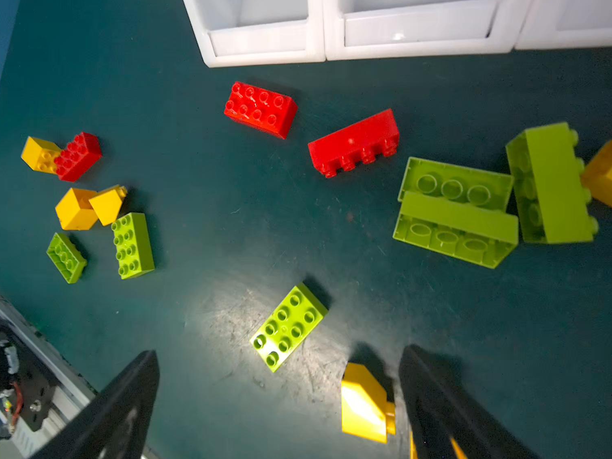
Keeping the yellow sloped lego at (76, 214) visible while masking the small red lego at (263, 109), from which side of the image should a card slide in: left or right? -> right
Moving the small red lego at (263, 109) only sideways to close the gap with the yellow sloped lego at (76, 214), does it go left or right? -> left
